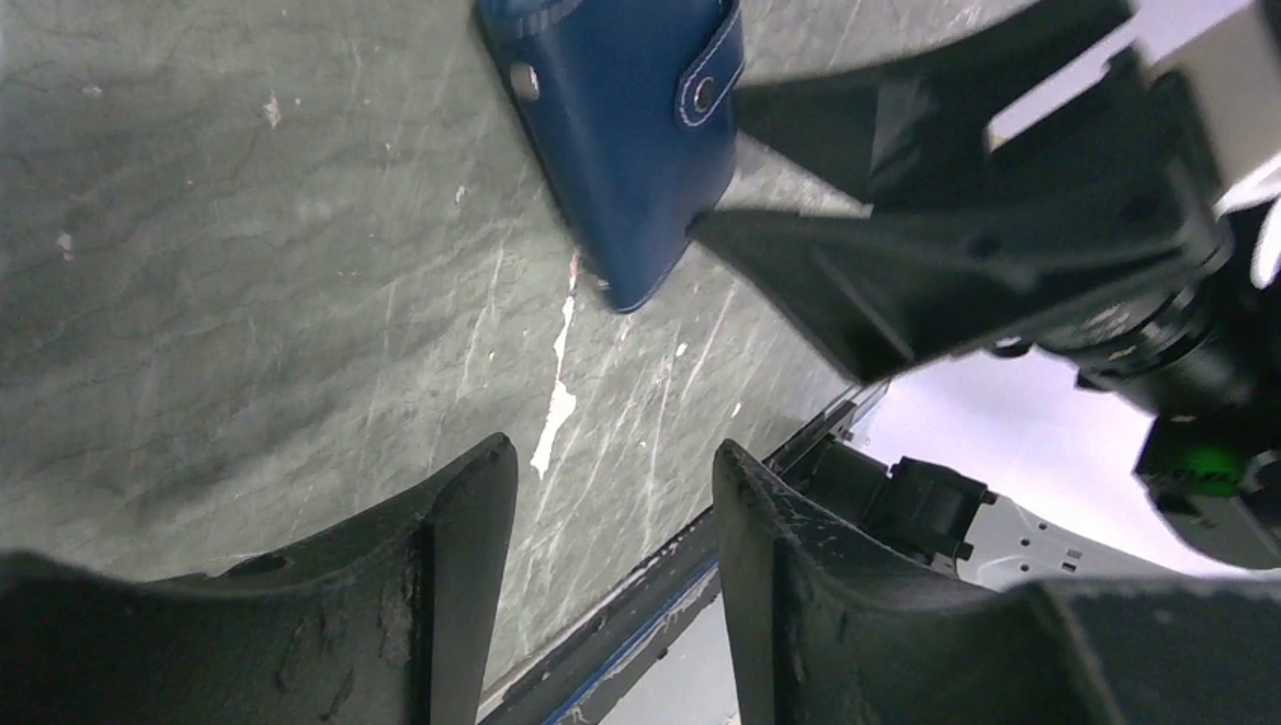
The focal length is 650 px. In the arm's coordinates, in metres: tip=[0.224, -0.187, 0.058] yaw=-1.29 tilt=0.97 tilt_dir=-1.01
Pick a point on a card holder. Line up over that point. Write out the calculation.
Card holder: pixel (620, 68)
Where the gripper would land: (448, 355)
Error right in the picture: about 0.052 m
Error up in the picture: about 0.065 m
Picture right, in the arm's axes = (cos(yaw), sin(yaw)) = (cos(-1.29), sin(-1.29)) = (0.277, -0.961)
Picture up, in the arm's axes = (-sin(yaw), cos(yaw)) = (0.961, 0.277)
Move = error right * picture right + error up * picture up = 0.052 * (0.277, -0.961) + 0.065 * (0.961, 0.277) = (0.077, -0.032) m
Goal = tip + move = (0.224, -0.187) + (0.077, -0.032) = (0.301, -0.219) m
Length of the move = sqrt(0.077^2 + (-0.032)^2) = 0.083 m
Lined up already (within 0.02 m)? 0.083 >= 0.02, so no
